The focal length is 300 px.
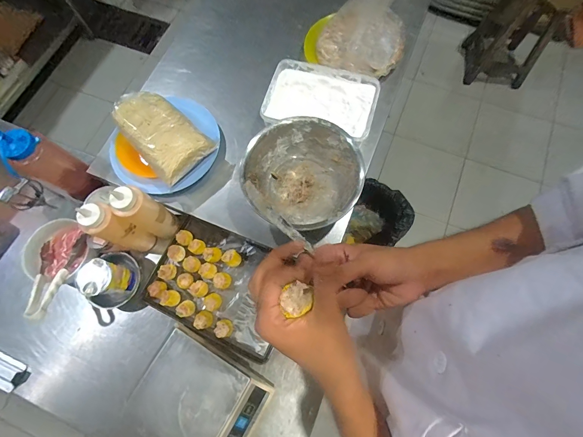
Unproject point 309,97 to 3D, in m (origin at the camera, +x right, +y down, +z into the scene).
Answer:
(0.041, -0.274, 0.683)

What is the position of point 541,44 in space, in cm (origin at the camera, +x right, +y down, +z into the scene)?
(156.2, -108.9, 188.7)

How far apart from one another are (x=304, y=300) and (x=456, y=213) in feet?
6.182

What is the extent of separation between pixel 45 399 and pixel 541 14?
2.695 m

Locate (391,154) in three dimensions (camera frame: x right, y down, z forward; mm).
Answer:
(668, -428, 2010)

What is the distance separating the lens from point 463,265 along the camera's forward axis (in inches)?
13.34

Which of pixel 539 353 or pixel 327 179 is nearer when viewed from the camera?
pixel 539 353

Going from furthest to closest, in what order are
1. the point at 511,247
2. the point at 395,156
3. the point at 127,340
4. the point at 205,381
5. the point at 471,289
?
1. the point at 395,156
2. the point at 127,340
3. the point at 205,381
4. the point at 511,247
5. the point at 471,289

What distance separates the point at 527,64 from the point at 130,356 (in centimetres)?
258.3

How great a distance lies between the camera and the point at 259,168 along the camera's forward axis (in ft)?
2.130

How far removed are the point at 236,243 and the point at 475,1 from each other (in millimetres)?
2169

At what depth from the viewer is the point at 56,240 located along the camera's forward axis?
0.674 metres

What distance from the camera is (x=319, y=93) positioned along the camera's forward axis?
26.89 inches

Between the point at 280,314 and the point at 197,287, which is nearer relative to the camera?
the point at 280,314

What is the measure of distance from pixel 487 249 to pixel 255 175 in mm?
437

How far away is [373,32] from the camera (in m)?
0.678

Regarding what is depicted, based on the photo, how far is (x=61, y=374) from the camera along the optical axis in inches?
25.26

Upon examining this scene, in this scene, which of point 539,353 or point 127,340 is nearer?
point 539,353

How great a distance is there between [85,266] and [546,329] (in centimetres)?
70.0

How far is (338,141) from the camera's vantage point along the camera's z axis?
61.3cm

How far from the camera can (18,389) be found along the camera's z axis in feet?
2.092

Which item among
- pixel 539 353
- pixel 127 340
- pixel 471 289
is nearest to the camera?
pixel 539 353

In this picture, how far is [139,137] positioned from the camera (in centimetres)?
61.3
